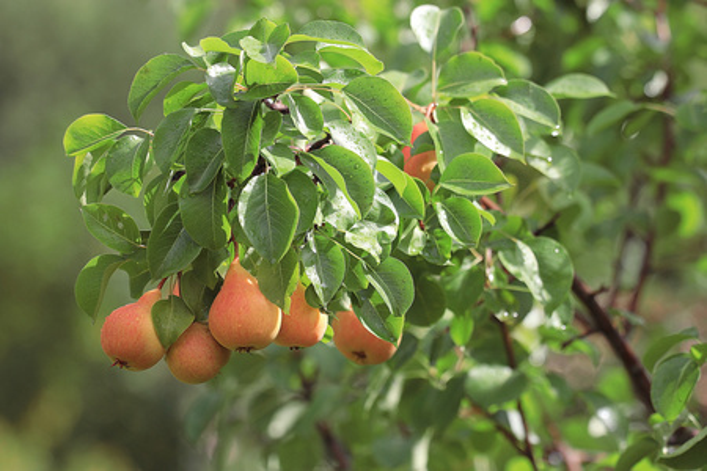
Based on the photo, the length of the green leaf seen at (267, 215) is estimated at 71 mm.
The ripe pear with red blush seen at (242, 313) is approximately 58 mm in width.
Width-wise, the green leaf seen at (267, 215) comes in at 48 mm.
The physical length of the cluster of pears comes to roughly 253 mm.
